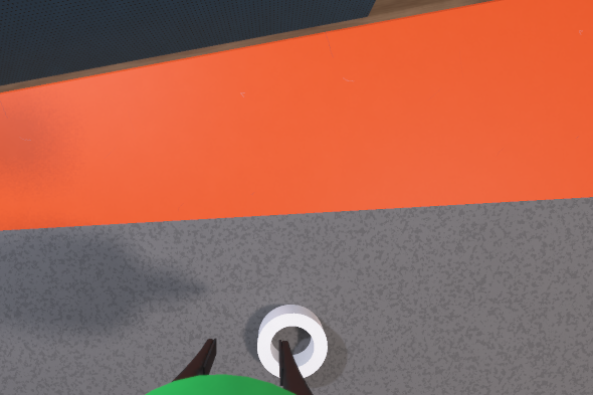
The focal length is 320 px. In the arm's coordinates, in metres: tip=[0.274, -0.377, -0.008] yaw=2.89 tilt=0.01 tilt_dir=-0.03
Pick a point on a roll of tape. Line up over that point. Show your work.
Roll of tape: at (286, 319)
Spot straight below the gripper: (257, 292)
Offset right in the picture ~ 0.023 m
Offset up in the picture ~ -0.013 m
Picture right, in the arm's axes = (cos(yaw), sin(yaw)) = (cos(2.89), sin(2.89)) = (-0.969, 0.249)
Picture up, in the arm's axes = (-sin(yaw), cos(yaw)) = (-0.249, -0.969)
Move = offset right * picture right + offset up * picture up = 0.023 * (-0.969, 0.249) + (-0.013) * (-0.249, -0.969) = (-0.019, 0.018) m
New position = tip + move = (0.274, -0.377) + (-0.019, 0.018) = (0.255, -0.359) m
Distance to move = sqrt((-0.019)**2 + 0.018**2) = 0.026 m
Already lined up (within 0.02 m)? 0.026 >= 0.02, so no
